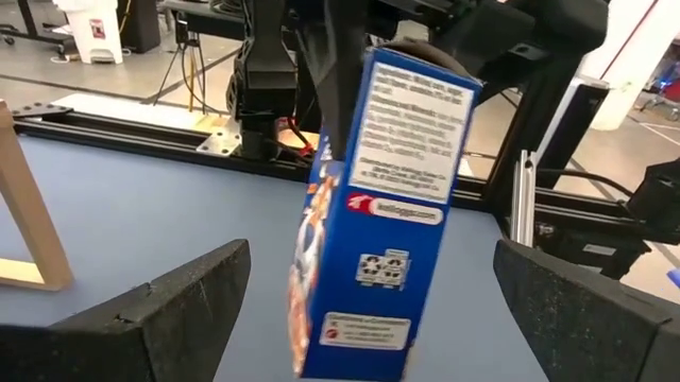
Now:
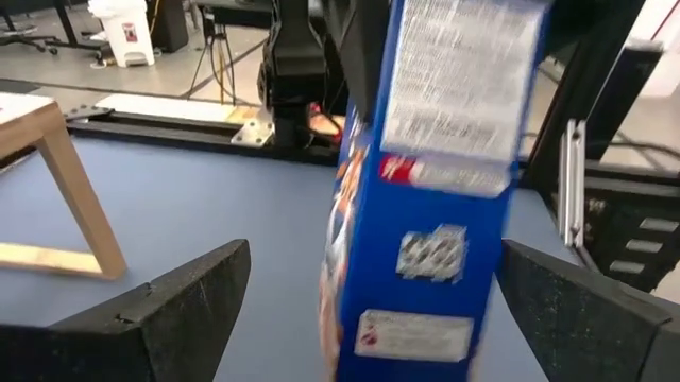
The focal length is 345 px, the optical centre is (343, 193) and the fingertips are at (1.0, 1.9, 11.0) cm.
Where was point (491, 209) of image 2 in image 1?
[431, 234]
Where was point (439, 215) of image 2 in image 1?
[390, 238]
